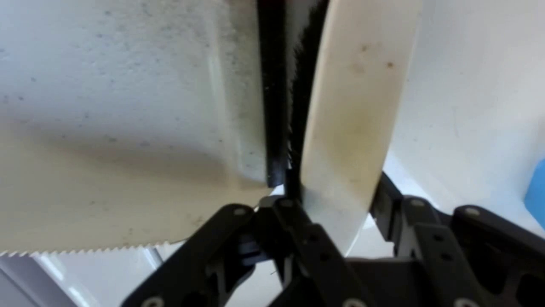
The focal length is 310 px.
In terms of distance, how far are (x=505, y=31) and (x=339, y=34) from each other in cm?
15.8

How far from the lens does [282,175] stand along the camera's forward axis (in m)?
0.23

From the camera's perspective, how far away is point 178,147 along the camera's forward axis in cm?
20.7

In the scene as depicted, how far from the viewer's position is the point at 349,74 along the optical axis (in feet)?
0.41

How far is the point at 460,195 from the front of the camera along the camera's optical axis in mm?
286

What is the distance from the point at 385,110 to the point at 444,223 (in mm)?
50

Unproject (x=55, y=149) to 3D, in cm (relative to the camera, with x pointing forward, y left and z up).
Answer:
(19.3, 13.5, 0.3)

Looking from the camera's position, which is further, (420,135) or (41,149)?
(420,135)

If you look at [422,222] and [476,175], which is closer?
[422,222]

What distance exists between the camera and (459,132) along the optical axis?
24.4 cm

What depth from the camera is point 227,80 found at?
0.19m

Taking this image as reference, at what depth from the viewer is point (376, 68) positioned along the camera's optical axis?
0.12 m

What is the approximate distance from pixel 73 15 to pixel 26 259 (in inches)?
11.29

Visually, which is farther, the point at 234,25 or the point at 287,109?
the point at 287,109

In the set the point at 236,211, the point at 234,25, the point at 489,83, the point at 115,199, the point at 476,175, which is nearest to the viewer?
the point at 236,211

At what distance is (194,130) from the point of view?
20.2cm

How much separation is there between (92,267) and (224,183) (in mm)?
146

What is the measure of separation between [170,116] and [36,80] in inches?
2.83

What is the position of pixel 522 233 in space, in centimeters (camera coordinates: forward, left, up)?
(10.6, -8.4, -2.7)

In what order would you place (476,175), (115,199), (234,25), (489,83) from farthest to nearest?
1. (476,175)
2. (489,83)
3. (115,199)
4. (234,25)

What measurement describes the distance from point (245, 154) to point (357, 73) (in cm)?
11.1

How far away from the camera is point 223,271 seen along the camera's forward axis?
0.10 metres

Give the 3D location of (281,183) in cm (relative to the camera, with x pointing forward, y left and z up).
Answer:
(23.4, -0.5, -2.2)
